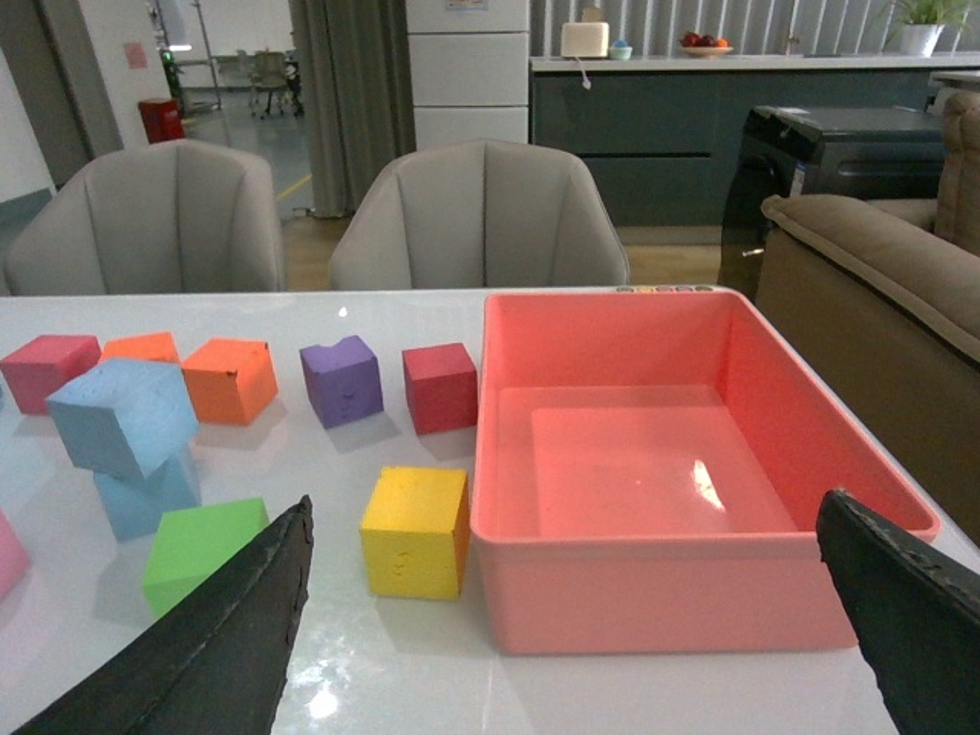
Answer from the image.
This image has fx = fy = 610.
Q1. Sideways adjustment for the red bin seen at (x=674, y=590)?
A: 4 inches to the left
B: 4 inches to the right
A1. B

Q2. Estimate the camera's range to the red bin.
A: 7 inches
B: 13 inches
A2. B

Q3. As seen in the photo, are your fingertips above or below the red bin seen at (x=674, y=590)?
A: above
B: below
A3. A

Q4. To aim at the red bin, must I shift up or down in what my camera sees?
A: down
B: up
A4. A

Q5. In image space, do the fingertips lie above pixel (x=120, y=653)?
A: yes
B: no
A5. A

